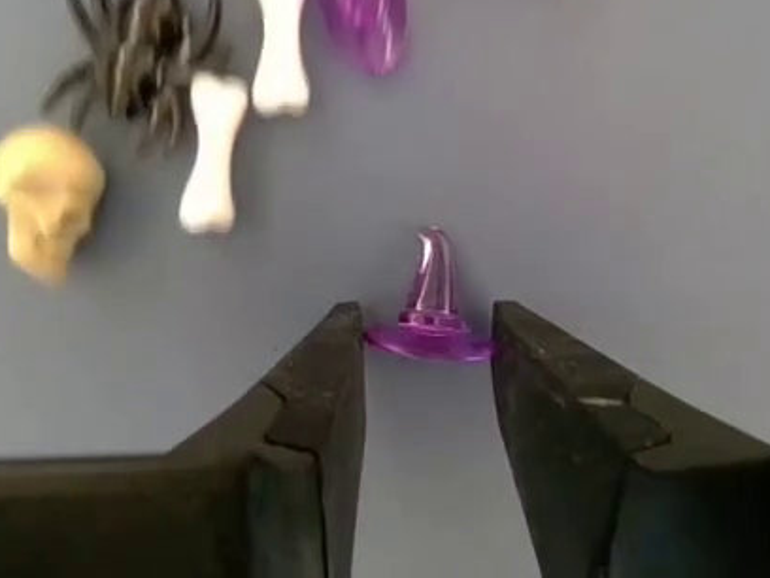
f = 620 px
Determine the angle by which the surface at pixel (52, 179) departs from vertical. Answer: Roughly 68°.
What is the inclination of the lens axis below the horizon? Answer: Roughly 77°.
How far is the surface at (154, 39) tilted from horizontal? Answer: Roughly 7°.
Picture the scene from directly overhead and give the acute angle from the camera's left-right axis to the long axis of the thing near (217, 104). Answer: Roughly 82°.
